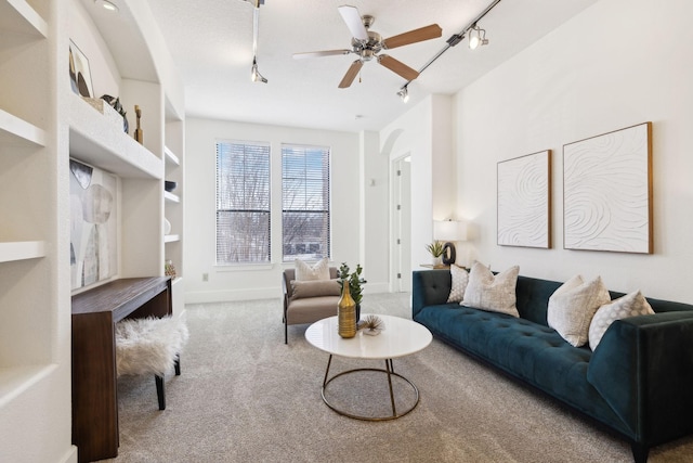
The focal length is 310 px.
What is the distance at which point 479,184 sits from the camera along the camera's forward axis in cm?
390

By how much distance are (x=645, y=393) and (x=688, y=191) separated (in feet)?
4.57

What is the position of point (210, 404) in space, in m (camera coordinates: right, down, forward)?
(-0.92, 1.18, 2.13)

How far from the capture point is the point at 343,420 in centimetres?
193

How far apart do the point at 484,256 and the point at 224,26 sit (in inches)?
143

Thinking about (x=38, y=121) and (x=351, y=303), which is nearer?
(x=38, y=121)

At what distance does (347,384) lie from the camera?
239 cm

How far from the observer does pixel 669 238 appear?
2123 mm

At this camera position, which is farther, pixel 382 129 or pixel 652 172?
pixel 382 129

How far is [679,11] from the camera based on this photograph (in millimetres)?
2072

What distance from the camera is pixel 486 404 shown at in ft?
6.86

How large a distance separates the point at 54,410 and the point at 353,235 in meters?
4.88

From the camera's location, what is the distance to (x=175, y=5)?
255 centimetres

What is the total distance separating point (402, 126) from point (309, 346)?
3752 millimetres

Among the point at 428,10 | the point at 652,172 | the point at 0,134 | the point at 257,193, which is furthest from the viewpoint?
the point at 257,193

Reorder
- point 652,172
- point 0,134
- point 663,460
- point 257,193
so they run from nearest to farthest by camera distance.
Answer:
1. point 0,134
2. point 663,460
3. point 652,172
4. point 257,193

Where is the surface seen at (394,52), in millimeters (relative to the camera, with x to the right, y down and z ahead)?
(508, -1884, 3303)

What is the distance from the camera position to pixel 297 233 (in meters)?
5.68

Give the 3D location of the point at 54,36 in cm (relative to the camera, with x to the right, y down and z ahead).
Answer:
(-133, -89, 142)

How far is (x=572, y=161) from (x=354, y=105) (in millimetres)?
2939

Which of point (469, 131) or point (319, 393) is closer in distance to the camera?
point (319, 393)

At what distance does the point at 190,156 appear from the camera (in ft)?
16.8

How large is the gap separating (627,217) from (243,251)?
4.98 metres
